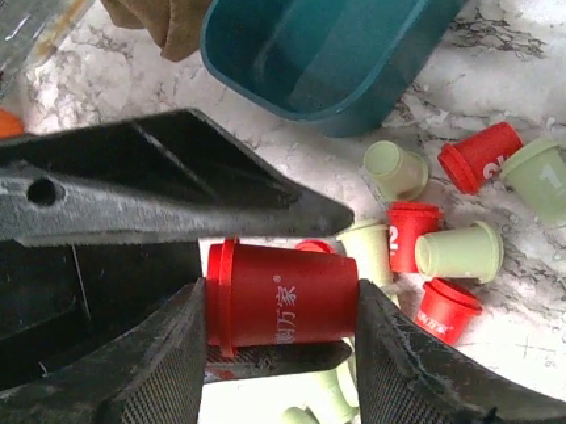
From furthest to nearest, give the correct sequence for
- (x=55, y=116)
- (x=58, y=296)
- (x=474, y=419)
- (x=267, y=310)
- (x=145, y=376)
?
1. (x=55, y=116)
2. (x=58, y=296)
3. (x=267, y=310)
4. (x=145, y=376)
5. (x=474, y=419)

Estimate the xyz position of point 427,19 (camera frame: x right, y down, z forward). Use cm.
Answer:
(9.0, -12.1, 32.6)

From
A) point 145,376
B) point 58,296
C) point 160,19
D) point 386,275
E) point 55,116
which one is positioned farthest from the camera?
point 55,116

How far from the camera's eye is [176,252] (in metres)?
0.199

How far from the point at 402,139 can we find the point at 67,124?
1.258ft

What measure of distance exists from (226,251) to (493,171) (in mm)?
222

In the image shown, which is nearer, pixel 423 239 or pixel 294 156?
pixel 423 239

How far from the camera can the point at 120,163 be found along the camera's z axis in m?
0.165

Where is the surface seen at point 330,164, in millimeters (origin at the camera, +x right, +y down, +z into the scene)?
(36, -35, 389)

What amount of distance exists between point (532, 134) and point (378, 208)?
0.107m

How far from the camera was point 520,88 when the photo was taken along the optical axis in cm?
33.2

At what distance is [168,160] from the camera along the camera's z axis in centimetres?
16.0

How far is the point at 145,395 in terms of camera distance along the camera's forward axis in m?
0.078

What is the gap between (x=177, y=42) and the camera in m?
0.468

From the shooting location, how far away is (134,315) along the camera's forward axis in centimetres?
18.9

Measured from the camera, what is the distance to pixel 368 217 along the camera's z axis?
14.30 inches

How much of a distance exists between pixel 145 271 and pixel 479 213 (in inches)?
8.75

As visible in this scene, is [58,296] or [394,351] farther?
[58,296]

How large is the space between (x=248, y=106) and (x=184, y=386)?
35.9 centimetres

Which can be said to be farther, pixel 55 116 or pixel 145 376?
pixel 55 116

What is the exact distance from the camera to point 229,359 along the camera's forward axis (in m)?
0.149

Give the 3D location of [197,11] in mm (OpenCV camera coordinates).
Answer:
(-72, -170, 444)

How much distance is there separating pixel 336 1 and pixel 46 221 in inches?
13.85
